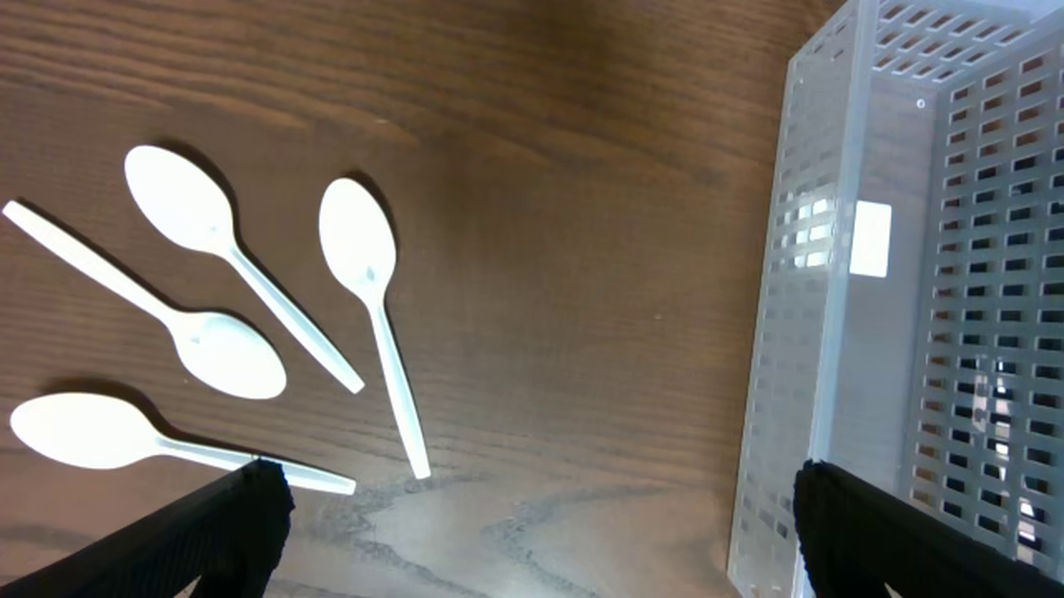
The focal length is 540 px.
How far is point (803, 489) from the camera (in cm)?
9.2
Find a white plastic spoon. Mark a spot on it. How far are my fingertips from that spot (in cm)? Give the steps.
Where the fingertips would meet: at (530, 491), depth ≈ 9.5 cm
White plastic spoon: at (183, 201), depth ≈ 28.6 cm
Ahead = object depth − fingertip depth = 28.6 − 9.5 = 19.1 cm
Right of the fingertips ≈ -18.7 cm
Down from the fingertips ≈ -8.7 cm
Straight-line distance = √(ahead² + right² + down²) = √(19.1² + (-18.7)² + (-8.7)²) = 28.1 cm
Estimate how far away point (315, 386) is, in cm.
29.6
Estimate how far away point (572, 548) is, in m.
0.309
